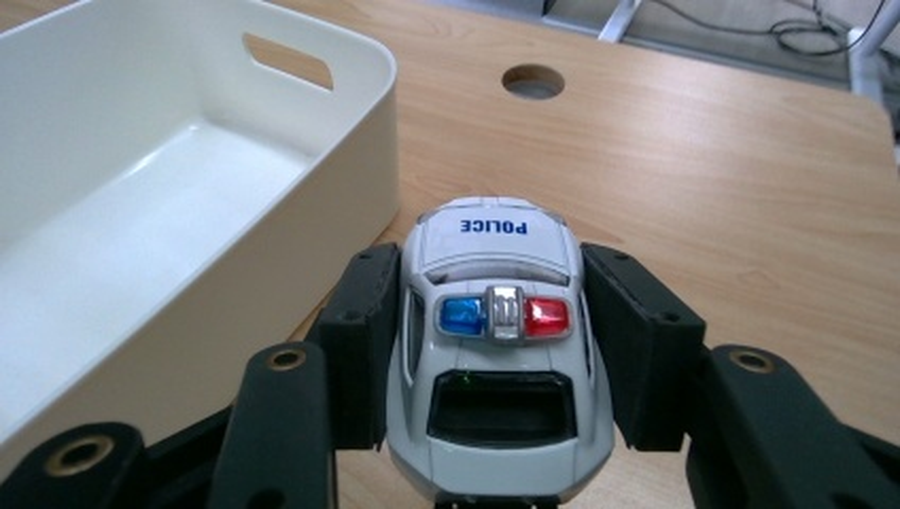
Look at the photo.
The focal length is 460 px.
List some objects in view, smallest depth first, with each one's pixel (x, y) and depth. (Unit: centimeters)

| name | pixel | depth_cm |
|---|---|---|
| white plastic bin | [183, 183] | 29.8 |
| black cable | [782, 30] | 156.0 |

